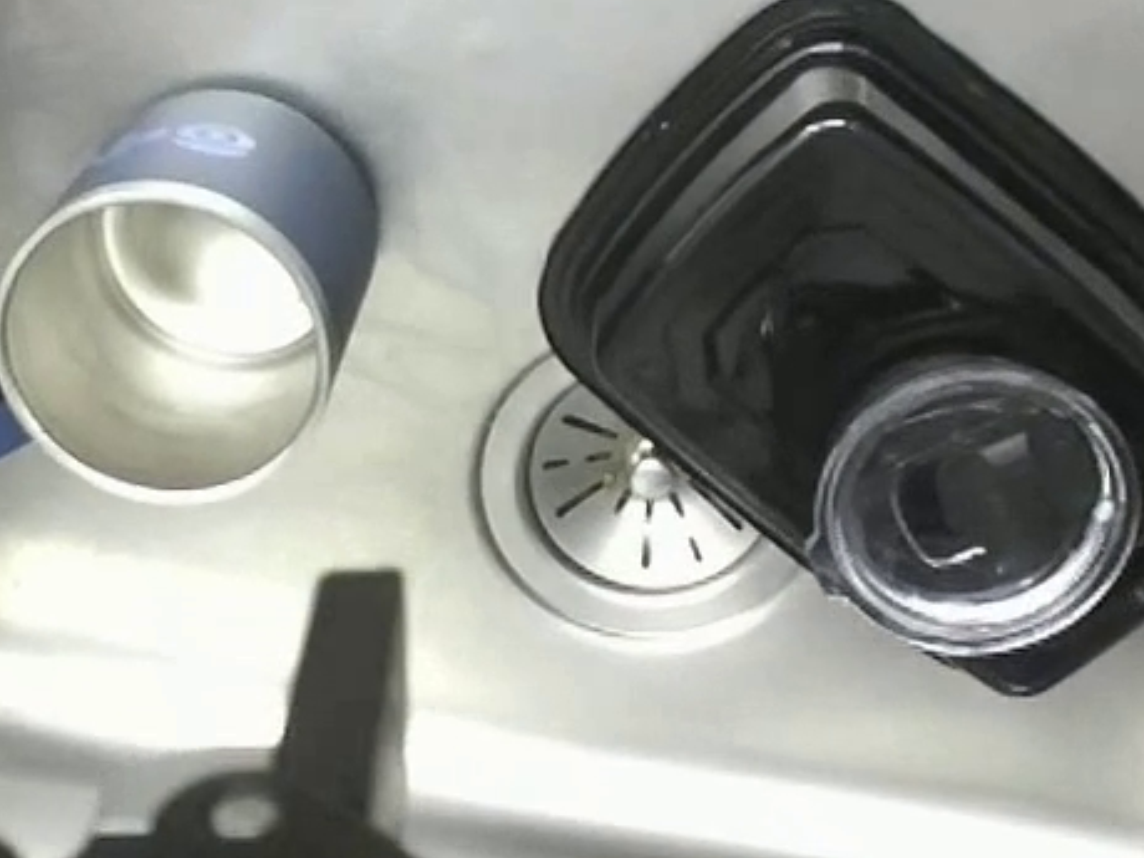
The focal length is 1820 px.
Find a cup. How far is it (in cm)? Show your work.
Pixel: (192, 267)
Edges: (122, 494), (240, 88)
Size in pixels = sqrt((240 - 122)^2 + (494 - 88)^2) = 423 px
Actual size ≈ 12.3 cm
Distance from the camera = focal length * actual size / size in pixels = 1820 * 12.3 / 423 = 52.9 cm
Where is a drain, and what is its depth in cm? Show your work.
Pixel: (613, 535)
Edges: (488, 430), (713, 623)
Size in pixels = sqrt((713 - 488)^2 + (623 - 430)^2) = 296 px
Actual size ≈ 10.0 cm
Distance from the camera = focal length * actual size / size in pixels = 1820 * 10.0 / 296 = 61.5 cm
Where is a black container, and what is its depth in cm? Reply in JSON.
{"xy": [844, 225], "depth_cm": 50.0}
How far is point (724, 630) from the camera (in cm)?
60.9
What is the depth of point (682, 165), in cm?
52.3
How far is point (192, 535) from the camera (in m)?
0.614
